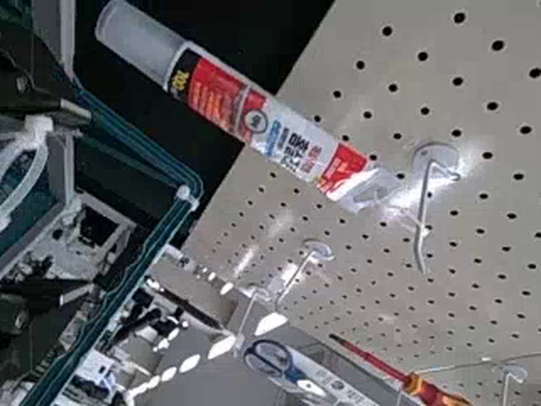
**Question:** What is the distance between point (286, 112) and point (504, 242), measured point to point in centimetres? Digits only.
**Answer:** 24.2

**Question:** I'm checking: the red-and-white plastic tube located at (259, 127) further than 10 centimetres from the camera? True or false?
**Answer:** true

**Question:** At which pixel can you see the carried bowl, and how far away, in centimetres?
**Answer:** no carried bowl in view

